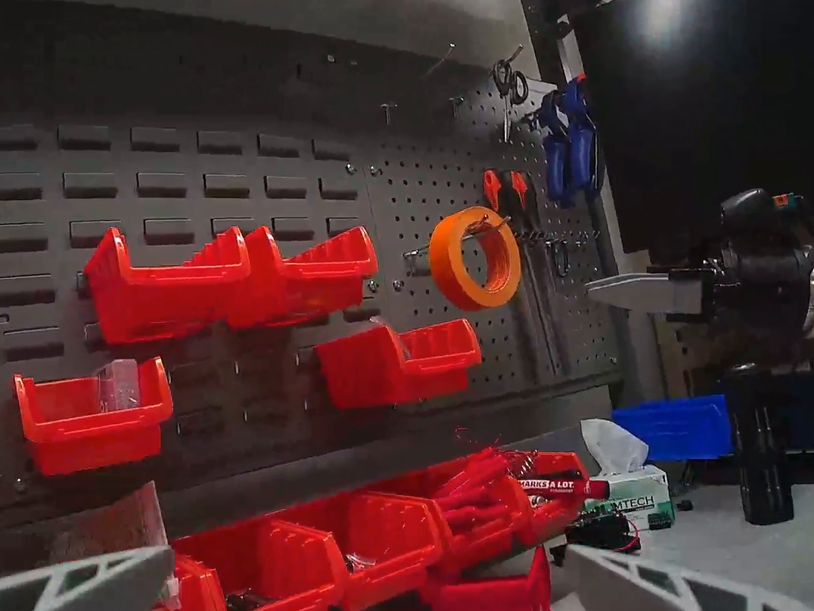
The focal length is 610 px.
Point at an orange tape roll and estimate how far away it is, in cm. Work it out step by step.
Position in the image: (476, 220)
Endpoints: (467, 208), (481, 308)
Size in pixels = √((481 − 467)² + (308 − 208)²) = 101 px
Actual size ≈ 11.7 cm
Distance = focal length × actual size ÷ size in pixels = 610 × 11.7 ÷ 101 = 70.7 cm
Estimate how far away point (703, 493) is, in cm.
96.7
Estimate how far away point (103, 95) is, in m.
0.60
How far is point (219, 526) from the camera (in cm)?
63.4
